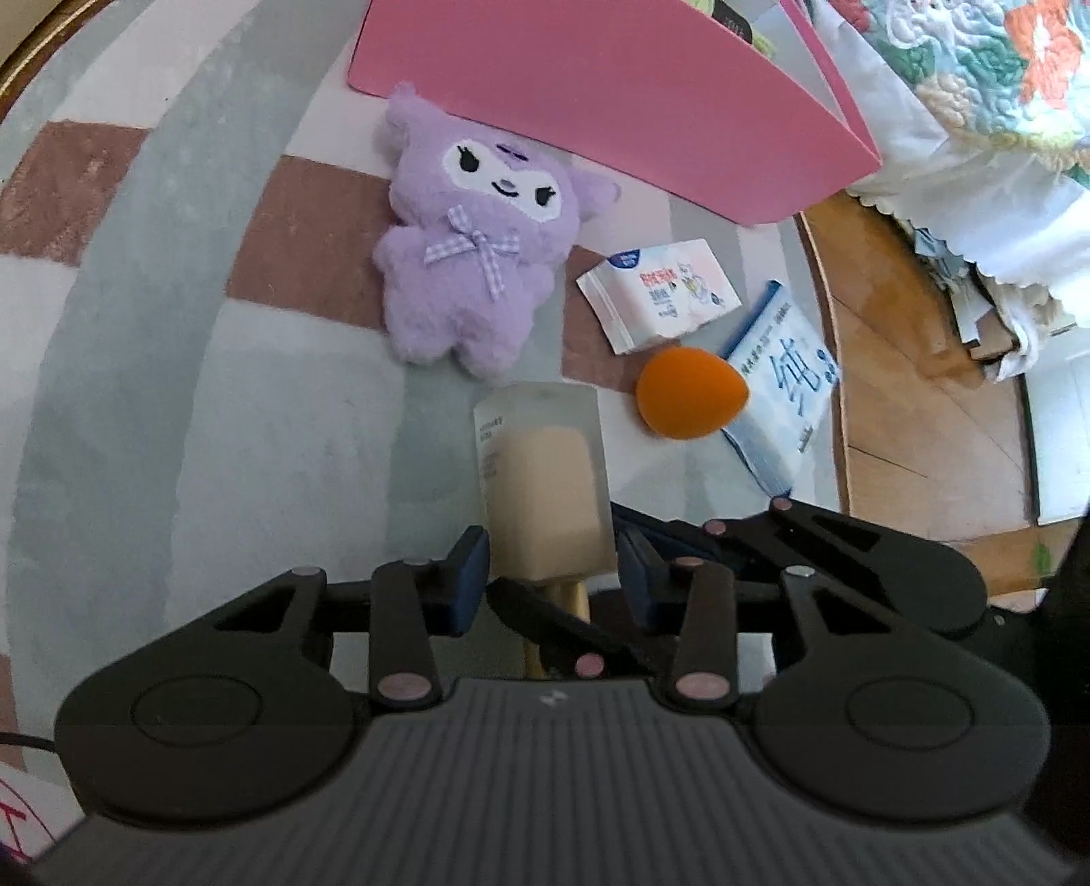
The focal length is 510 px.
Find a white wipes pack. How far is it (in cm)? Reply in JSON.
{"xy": [657, 293], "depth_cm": 21.4}
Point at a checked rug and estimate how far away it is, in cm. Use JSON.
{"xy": [170, 340], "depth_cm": 12.9}
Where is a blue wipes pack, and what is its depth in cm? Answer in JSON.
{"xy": [783, 382], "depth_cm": 26.1}
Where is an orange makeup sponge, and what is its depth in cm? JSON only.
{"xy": [687, 398], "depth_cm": 19.5}
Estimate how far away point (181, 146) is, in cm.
13.8
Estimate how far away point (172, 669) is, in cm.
5.2
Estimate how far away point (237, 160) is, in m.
0.15
